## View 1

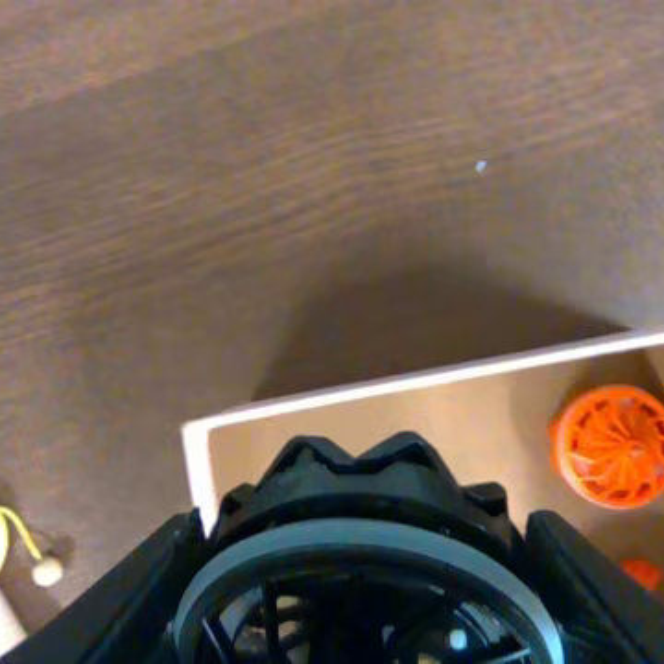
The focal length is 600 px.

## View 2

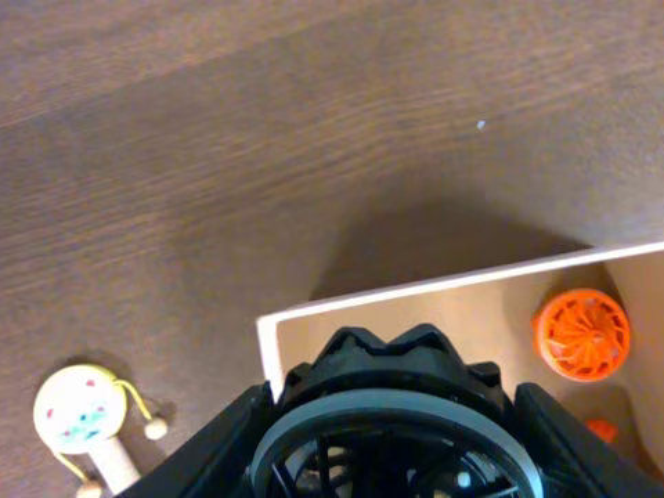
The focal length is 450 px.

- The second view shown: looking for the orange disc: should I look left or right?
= right
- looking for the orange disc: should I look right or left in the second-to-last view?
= right
